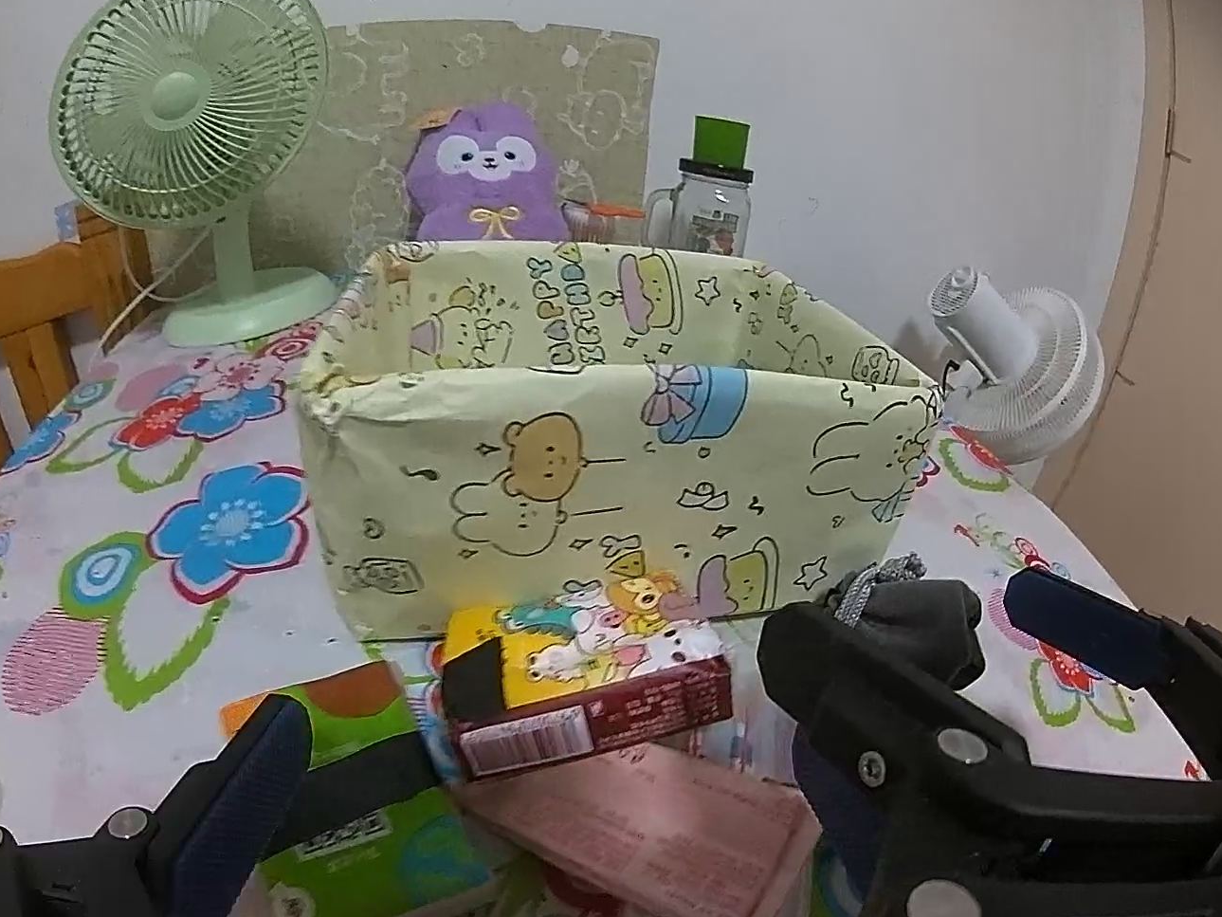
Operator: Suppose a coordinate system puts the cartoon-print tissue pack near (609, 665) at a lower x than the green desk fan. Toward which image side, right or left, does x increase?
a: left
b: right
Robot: a: left
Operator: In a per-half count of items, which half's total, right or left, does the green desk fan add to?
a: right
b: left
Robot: b: left
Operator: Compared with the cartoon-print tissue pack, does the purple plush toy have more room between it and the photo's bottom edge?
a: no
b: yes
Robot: b: yes
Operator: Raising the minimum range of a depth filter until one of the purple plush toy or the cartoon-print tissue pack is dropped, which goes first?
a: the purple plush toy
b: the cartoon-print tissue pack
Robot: b: the cartoon-print tissue pack
